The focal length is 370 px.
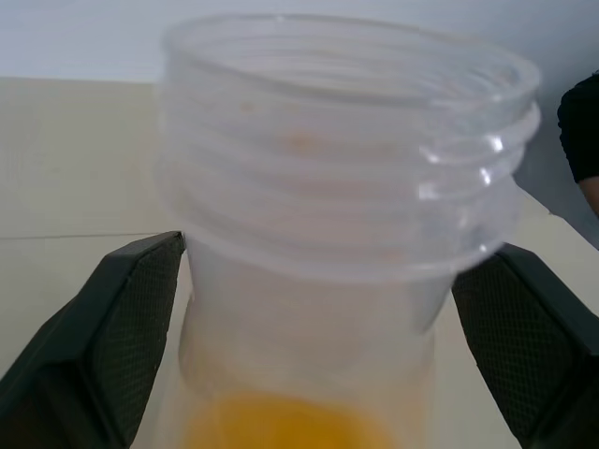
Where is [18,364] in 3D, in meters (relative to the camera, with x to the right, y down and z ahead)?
(-0.046, 0.023, 0.060)

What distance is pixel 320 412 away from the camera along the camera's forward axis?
0.471 feet

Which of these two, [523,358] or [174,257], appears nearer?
[523,358]

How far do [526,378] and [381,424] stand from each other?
10.2 cm

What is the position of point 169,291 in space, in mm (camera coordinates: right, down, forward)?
(-35, 19, 103)

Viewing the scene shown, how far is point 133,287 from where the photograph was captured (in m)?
0.07

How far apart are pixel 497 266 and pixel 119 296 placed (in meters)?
0.07

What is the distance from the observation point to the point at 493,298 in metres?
0.07

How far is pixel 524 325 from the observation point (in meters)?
0.07

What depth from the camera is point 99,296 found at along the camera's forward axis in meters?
0.06

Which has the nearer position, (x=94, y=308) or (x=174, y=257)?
(x=94, y=308)

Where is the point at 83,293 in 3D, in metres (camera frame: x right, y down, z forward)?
(-0.036, 0.012, 0.062)

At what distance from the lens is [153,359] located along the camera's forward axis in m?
0.08

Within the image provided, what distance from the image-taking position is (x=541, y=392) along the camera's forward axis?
64mm

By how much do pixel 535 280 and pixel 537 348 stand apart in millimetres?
16

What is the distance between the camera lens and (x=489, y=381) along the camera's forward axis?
75mm

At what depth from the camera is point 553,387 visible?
6.2cm

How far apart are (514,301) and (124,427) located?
7.7 centimetres

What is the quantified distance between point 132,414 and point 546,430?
75mm
